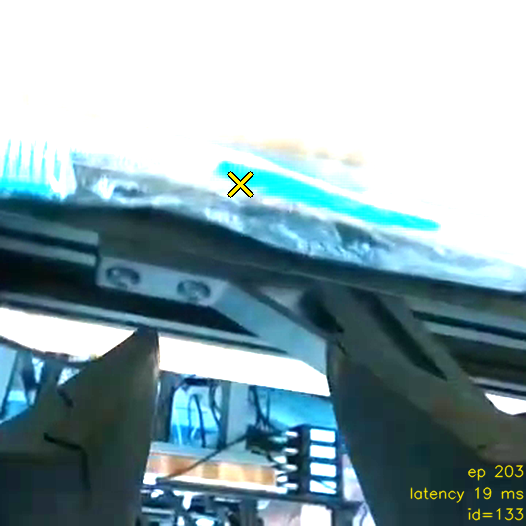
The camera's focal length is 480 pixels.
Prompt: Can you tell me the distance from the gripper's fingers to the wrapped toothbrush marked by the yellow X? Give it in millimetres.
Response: 40

